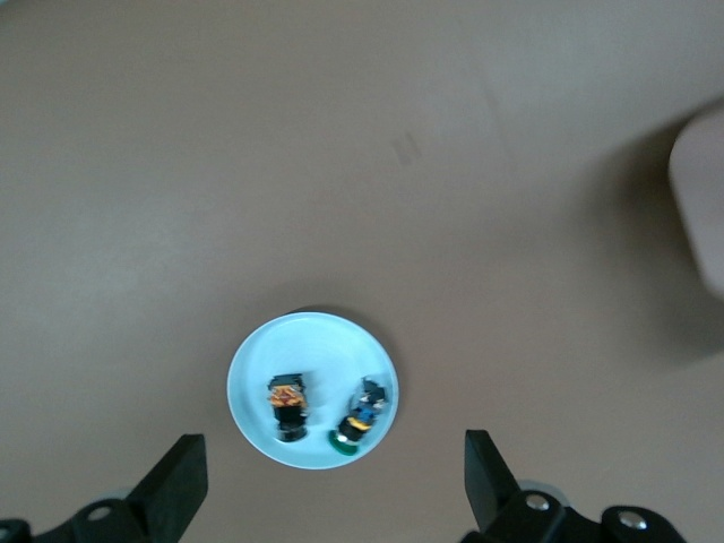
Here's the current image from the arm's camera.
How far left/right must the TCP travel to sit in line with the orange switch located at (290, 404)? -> Left: 7.0 cm
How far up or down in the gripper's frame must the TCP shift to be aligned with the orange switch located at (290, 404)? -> Down: 10.0 cm
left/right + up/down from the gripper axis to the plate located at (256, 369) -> Left: 11.2 cm and down: 6.9 cm
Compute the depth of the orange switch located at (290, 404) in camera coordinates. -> 46.5 cm
